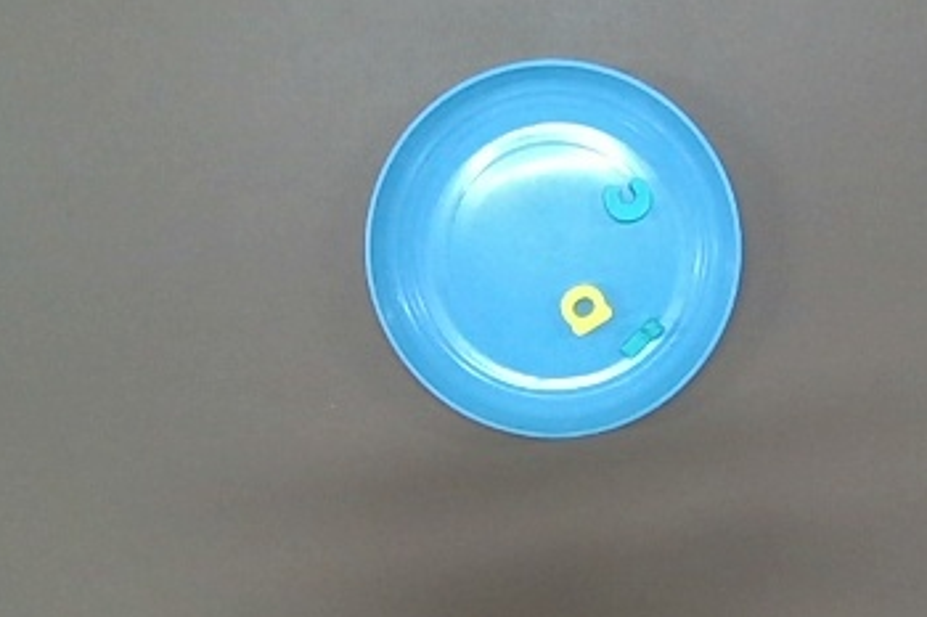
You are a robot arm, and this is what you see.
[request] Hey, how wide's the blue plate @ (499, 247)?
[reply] approx. 19.8 cm
